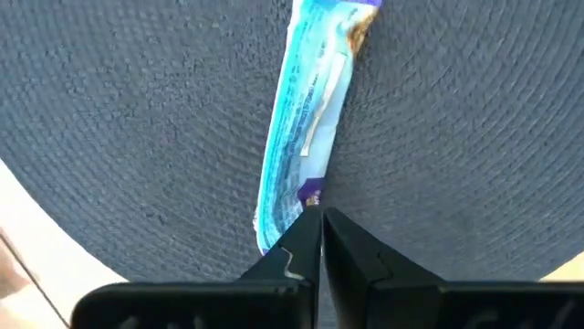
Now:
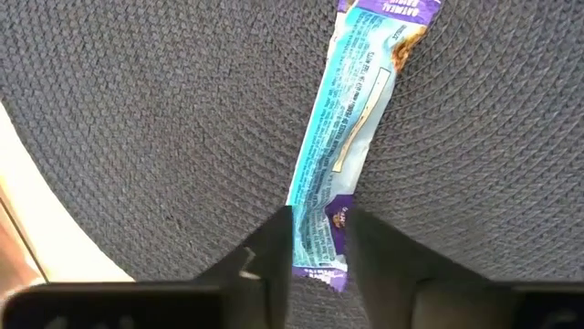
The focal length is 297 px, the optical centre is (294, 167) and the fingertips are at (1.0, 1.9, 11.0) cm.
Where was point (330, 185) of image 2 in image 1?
[299, 170]
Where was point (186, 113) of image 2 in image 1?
[156, 111]
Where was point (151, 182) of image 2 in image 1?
[128, 181]
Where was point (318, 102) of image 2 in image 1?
[279, 91]
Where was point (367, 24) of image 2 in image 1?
[320, 9]
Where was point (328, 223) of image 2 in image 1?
[300, 206]
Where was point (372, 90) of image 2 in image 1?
[330, 75]
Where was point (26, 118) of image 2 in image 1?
out of view
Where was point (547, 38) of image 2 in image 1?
[500, 10]
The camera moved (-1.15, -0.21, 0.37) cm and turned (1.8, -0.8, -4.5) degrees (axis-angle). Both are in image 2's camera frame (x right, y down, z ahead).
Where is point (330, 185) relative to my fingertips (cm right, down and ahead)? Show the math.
In image 1: (299, 170)
Lens distortion: small
With the camera's turn undone = (299, 170) rotated by (-1.8, 0.8, 4.5) degrees = (303, 180)
Parallax in x = 303 - 330 = -27 px
Pixels from centre = 303 - 294 = 9 px
Depth = (focal length · move right - pixels from centre · move ahead) / parallax = (297 · (-1.15) - 9 · 0.37) / (-27) = (-341.55 - 3.33) / (-27) = -344.88 / (-27) = 12.8 cm
Right of the camera = (x - centre x) · depth / focal length = (330 - 294) · 12.8 / 297 = 1.6 cm
Down from the camera = (y - centre y) · depth / focal length = (185 - 167) · 12.8 / 297 = 0.8 cm
From the fingertips = (right, down, depth) - fingertips = (1.6, 0.8, 12.8) - (1.0, 1.9, 11.0) = (0.6, -1.1, 1.8) cm
Would the fingertips close on that exact spot? no
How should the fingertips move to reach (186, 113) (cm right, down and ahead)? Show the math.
In image 1: (156, 111)
Lens distortion: small
With the camera's turn undone = (156, 111) rotated by (-1.8, 0.8, 4.5) degrees = (166, 111)
Parallax in x = 166 - 186 = -20 px
Pixels from centre = 166 - 294 = -128 px
Depth = (focal length · move right - pixels from centre · move ahead) / parallax = (297 · (-1.15) - (-128) · 0.37) / (-20) = (-341.55 - (-47.36)) / (-20) = -294.19 / (-20) = 14.7 cm
Right of the camera = (x - centre x) · depth / focal length = (186 - 294) · 14.7 / 297 = -5.3 cm
Down from the camera = (y - centre y) · depth / focal length = (113 - 167) · 14.7 / 297 = -2.7 cm
From the fingertips = (right, down, depth) - fingertips = (-5.3, -2.7, 14.7) - (1.0, 1.9, 11.0) = (-6.3, -4.6, 3.7) cm
Would the fingertips close on that exact spot? no
